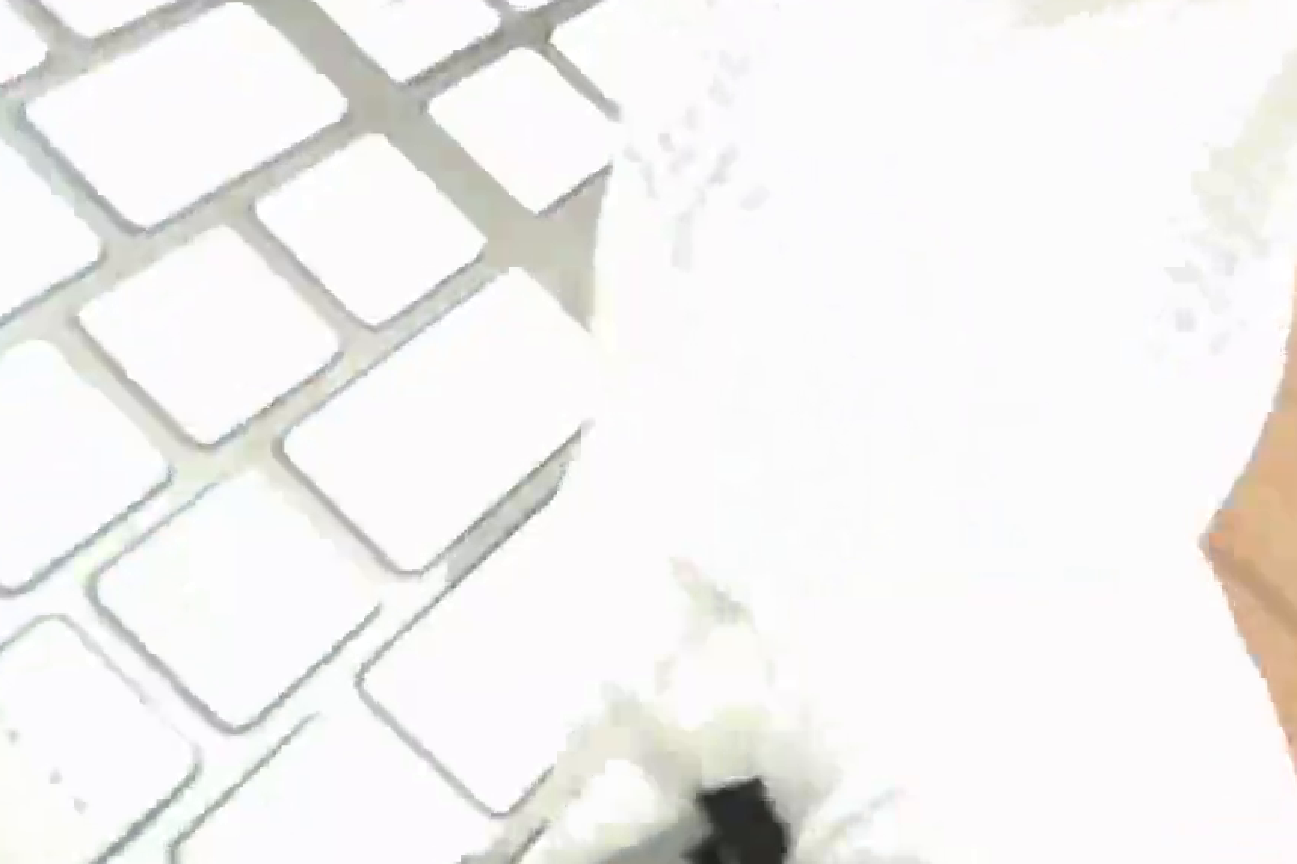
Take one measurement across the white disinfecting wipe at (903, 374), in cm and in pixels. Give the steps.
Physical size: about 6.2 cm
Edges: (605, 359), (1277, 394)
Size in the image = sqrt((1277 - 605)^2 + (394 - 359)^2) = 673 px
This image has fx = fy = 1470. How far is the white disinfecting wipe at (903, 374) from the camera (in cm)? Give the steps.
Depth = focal length * physical size / size in the image = 1470 * 6.2 / 673 = 13.5 cm
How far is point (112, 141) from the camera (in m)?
0.123
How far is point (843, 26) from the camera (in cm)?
13.1
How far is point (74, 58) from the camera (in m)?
0.126
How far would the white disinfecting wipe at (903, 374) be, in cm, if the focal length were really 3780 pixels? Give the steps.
Depth = focal length * physical size / size in the image = 3780 * 6.2 / 673 = 34.8 cm
